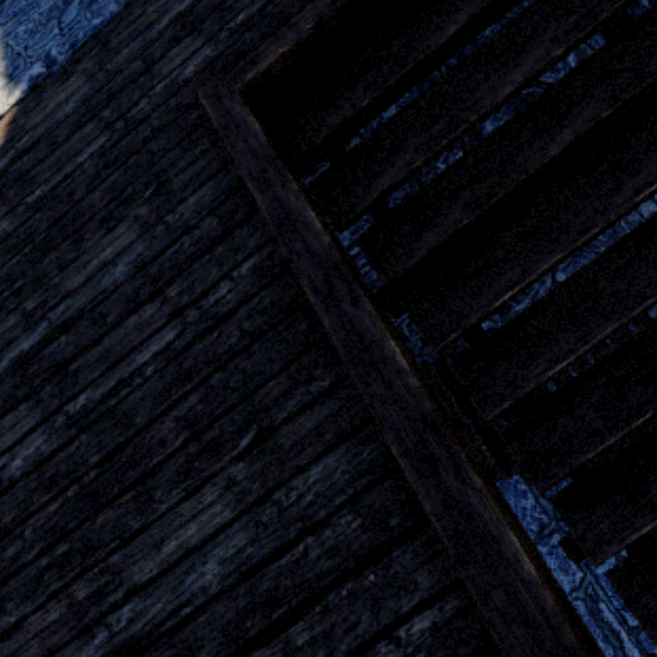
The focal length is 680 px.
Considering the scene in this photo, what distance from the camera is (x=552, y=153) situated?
2951 mm

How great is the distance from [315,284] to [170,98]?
1.72 meters

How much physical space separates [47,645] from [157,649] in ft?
1.67

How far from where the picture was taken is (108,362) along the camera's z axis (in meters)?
2.98

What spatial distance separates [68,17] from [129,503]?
360 cm

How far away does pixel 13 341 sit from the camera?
3.39 m

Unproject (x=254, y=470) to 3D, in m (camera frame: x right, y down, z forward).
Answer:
(-0.25, 0.48, 2.38)

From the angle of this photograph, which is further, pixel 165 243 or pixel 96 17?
pixel 96 17

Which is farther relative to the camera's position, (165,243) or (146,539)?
(165,243)

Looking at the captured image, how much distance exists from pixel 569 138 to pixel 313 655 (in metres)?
2.31

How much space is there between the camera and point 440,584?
6.29 feet

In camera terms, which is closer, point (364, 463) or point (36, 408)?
point (364, 463)

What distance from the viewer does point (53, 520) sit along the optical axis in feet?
9.08

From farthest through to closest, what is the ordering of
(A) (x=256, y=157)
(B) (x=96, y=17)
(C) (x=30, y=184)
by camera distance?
(B) (x=96, y=17)
(C) (x=30, y=184)
(A) (x=256, y=157)

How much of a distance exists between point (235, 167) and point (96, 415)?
1.23 metres

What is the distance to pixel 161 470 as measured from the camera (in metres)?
2.59

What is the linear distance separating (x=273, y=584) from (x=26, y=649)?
1063 millimetres

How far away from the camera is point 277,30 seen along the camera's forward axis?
3.34 metres

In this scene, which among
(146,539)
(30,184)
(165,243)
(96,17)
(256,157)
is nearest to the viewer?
(146,539)

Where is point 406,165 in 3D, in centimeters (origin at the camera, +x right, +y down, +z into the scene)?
(37, -77, 310)

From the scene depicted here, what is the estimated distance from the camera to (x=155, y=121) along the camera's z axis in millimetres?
3546

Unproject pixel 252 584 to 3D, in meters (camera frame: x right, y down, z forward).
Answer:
(-0.23, 0.80, 2.22)

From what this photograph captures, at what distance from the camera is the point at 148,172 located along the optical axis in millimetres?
3390
